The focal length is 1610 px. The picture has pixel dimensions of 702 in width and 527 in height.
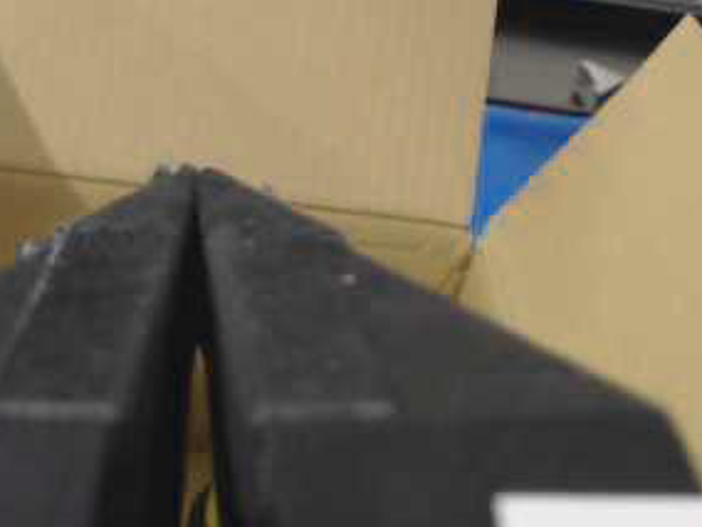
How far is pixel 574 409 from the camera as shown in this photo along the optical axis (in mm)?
98

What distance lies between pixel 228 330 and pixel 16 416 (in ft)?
0.058

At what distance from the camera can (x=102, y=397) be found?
0.332 ft

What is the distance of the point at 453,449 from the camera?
3.64 inches

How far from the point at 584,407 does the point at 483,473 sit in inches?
0.44

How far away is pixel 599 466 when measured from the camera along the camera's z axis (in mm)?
91

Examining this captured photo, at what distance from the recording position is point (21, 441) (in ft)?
0.302

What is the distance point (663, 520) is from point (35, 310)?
5.0 cm

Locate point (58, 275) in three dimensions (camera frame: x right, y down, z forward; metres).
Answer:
(-0.022, 0.001, 0.122)

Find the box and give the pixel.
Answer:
[189, 38]

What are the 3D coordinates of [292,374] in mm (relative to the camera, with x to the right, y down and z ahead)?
(-4, 7, 101)

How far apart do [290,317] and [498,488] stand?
0.097 feet

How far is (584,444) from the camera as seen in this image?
94mm

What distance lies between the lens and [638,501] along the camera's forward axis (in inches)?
3.43

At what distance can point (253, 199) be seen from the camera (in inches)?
5.80
